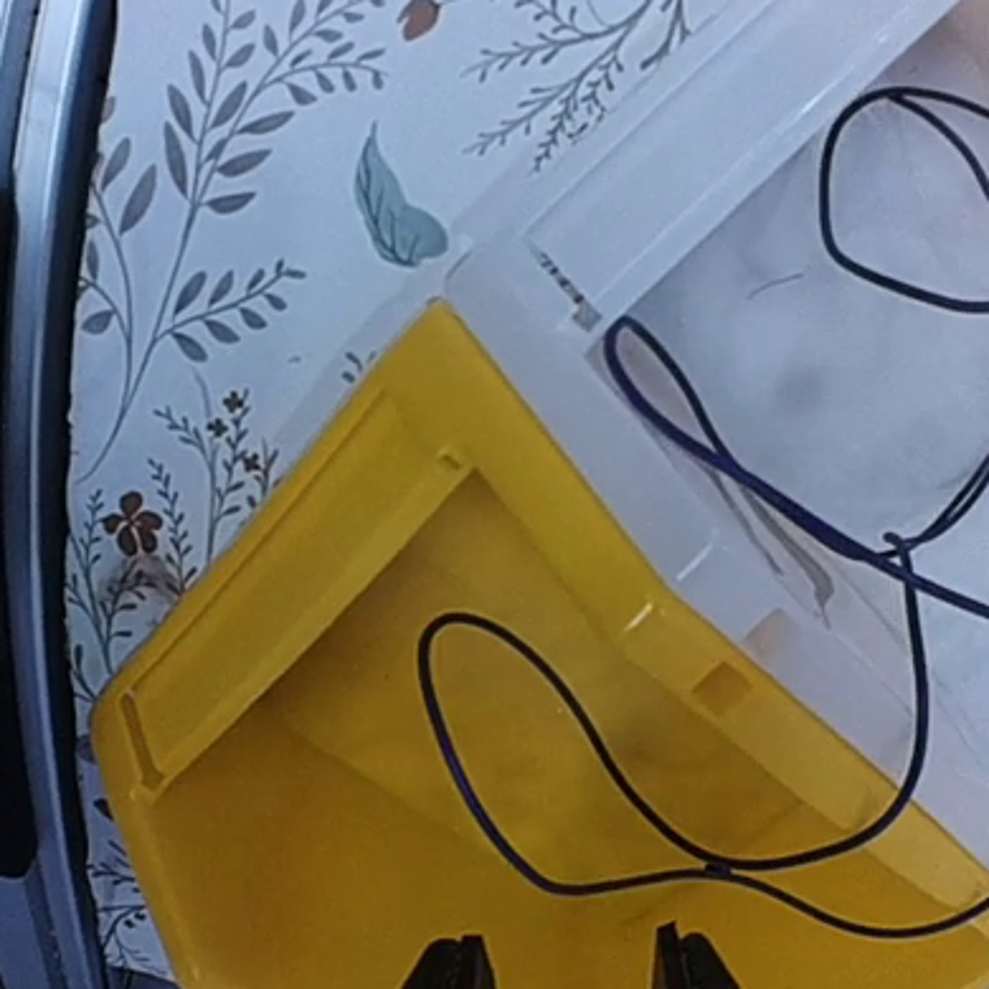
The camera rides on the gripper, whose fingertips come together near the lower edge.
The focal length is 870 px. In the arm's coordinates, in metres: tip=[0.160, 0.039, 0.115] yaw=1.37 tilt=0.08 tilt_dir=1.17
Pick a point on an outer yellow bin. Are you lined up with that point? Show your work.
Outer yellow bin: pixel (305, 843)
Going straight down, the gripper lands at: (518, 556)
Error right in the image ≈ -0.052 m
Error up in the image ≈ -0.054 m
Image right, in the arm's axes = (cos(yaw), sin(yaw)) = (cos(1.37), sin(1.37)) = (0.199, 0.980)
Image up, in the arm's axes = (-sin(yaw), cos(yaw)) = (-0.980, 0.199)
Move = error right × image right + error up × image up = -0.052 × (0.199, 0.980) + (-0.054) × (-0.980, 0.199) = (0.043, -0.062) m
Target = tip + move = (0.160, 0.039) + (0.043, -0.062) = (0.203, -0.023) m
Distance to move = √(0.043² + (-0.062)²) = 0.075 m
Lined up (within 0.02 m)? 0.075 ≥ 0.02, so no
